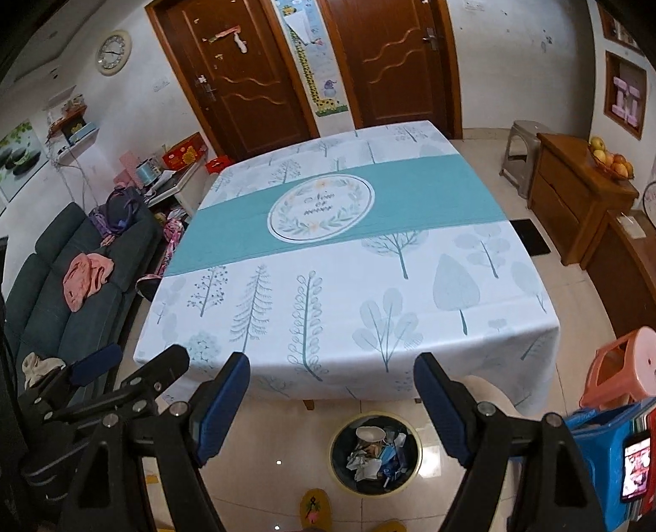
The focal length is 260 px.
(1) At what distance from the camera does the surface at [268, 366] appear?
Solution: approximately 29.4 centimeters
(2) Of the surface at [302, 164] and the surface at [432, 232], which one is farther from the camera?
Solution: the surface at [302, 164]
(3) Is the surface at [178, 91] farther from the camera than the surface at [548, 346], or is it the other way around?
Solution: the surface at [178, 91]
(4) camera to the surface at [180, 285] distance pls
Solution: approximately 44.6 centimeters
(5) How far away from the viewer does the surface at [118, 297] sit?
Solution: approximately 124.8 centimeters
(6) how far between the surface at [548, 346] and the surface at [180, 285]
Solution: approximately 61.1 centimeters
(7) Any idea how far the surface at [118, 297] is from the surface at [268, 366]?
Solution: approximately 157.7 centimeters
